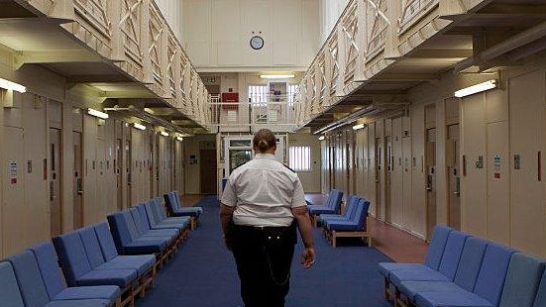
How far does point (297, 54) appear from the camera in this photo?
24415mm

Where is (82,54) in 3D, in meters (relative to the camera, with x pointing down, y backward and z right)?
(-1.11, -6.40, -2.16)

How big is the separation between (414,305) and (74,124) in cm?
622

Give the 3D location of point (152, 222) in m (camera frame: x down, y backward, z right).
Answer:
(1.20, -9.67, -2.10)

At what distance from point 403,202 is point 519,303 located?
8.05 metres

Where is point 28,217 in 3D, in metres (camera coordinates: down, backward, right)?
(0.80, -6.88, -3.05)

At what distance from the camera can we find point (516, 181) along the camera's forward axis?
21.9 feet

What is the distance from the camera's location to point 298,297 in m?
5.99

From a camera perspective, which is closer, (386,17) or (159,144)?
(386,17)

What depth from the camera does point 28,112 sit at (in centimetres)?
702

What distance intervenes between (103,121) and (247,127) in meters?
8.63

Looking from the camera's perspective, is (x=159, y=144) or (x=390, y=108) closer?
(x=390, y=108)

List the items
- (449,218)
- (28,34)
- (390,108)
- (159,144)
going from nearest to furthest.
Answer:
1. (28,34)
2. (449,218)
3. (390,108)
4. (159,144)

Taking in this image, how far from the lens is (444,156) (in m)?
9.11

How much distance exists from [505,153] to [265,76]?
63.0 ft

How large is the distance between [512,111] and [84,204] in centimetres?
662

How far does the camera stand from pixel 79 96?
29.9ft

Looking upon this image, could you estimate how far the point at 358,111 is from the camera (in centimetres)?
1291

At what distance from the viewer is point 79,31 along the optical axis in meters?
5.53

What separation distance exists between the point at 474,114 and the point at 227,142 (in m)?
11.0

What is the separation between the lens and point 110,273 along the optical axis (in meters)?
5.19

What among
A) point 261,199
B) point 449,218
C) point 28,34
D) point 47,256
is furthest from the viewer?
point 449,218

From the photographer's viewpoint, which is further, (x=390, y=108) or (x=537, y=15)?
(x=390, y=108)
